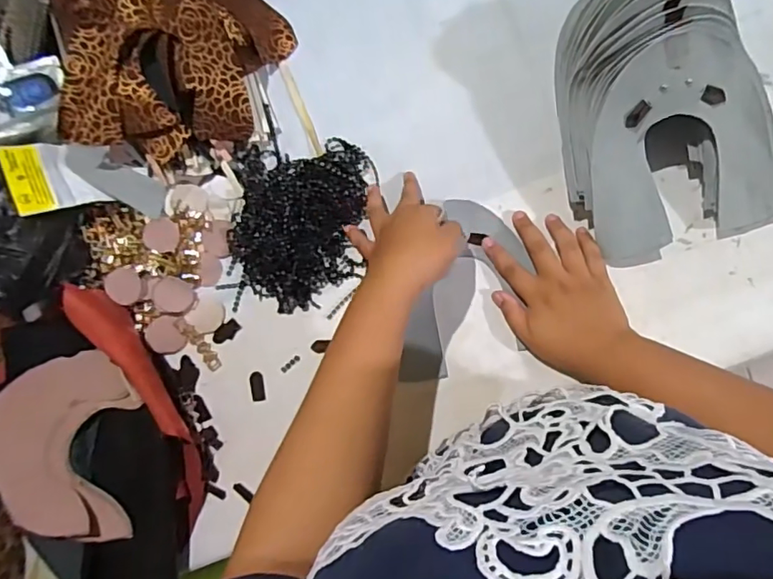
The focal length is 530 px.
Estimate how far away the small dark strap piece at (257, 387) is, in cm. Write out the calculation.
Opposite edges: (255, 371), (259, 402)
Physical size ≈ 2.9 cm
Size in the image = √((259 − 255)² + (402 − 371)²) = 31 px
Distance from the camera = focal length × physical size ÷ size in the image = 530 × 2.9 ÷ 31 = 49.6 cm
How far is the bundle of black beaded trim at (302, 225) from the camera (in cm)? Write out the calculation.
Opposite edges: (303, 157), (302, 310)
Physical size ≈ 14.5 cm
Size in the image = √((303 − 302)² + (310 − 157)²) = 153 px
Distance from the camera = focal length × physical size ÷ size in the image = 530 × 14.5 ÷ 153 = 50.2 cm
